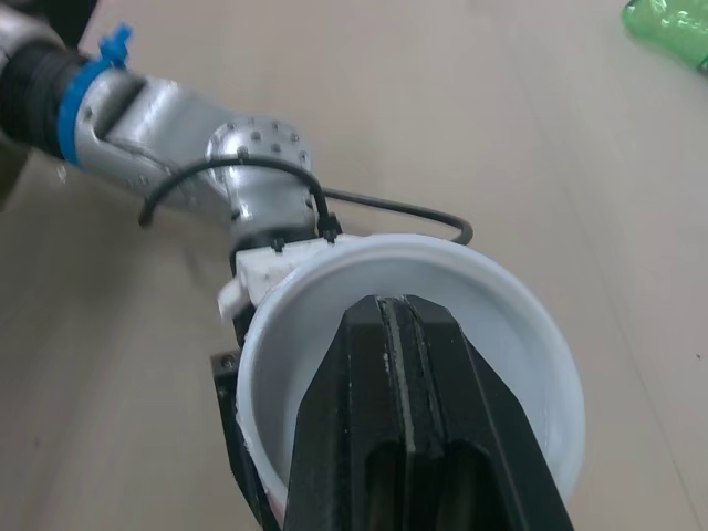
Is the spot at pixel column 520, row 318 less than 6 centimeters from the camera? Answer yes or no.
no
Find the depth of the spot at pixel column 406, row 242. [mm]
88 millimeters from the camera.
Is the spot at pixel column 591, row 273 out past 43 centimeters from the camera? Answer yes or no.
no
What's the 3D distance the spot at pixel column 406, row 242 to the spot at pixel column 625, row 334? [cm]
Looks like 25.4 centimeters.
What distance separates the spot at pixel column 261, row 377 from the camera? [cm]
The spot at pixel column 261, row 377 sits about 8.4 centimeters away.
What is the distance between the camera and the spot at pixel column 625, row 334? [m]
Somewhere near 0.277 meters.
